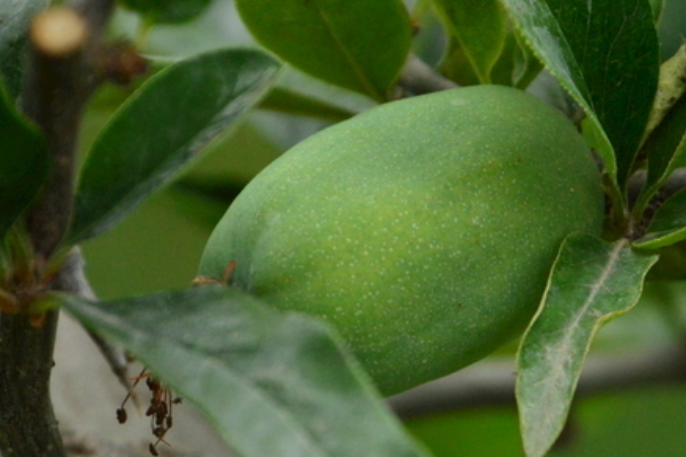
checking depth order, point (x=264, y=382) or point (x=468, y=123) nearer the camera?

Point (x=264, y=382)

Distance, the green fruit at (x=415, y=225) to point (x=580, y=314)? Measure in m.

0.029 meters

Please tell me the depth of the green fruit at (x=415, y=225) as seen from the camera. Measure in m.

0.266 meters

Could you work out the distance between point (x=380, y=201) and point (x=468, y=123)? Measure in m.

0.022 meters

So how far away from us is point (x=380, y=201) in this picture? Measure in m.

0.267 meters

